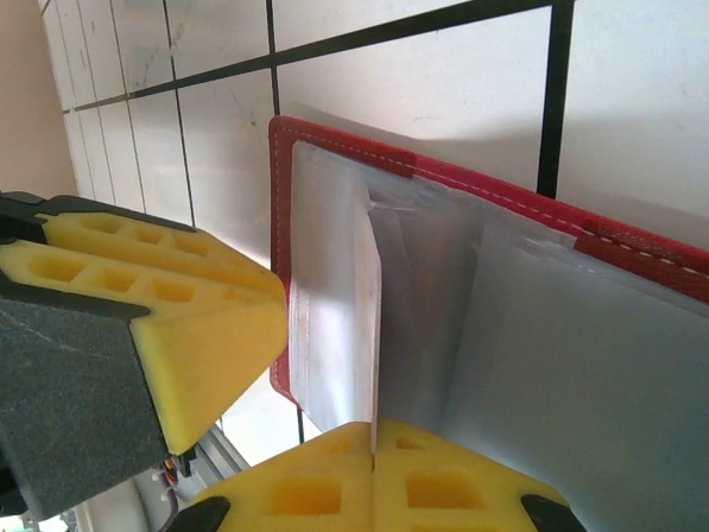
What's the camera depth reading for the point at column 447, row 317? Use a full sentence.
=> Along the camera's viewing axis, the point at column 447, row 317 is 98 mm out.
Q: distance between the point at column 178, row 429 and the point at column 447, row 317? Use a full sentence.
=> The actual distance between the point at column 178, row 429 and the point at column 447, row 317 is close to 63 mm.
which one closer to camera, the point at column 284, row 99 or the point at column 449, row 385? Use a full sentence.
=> In this photo, of the point at column 284, row 99 and the point at column 449, row 385, the one closer to the camera is the point at column 449, row 385.
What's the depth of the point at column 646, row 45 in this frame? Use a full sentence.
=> By my estimate, the point at column 646, row 45 is 68 mm from the camera.
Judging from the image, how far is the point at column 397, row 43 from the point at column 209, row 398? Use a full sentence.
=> The point at column 397, row 43 and the point at column 209, row 398 sit about 92 mm from each other.
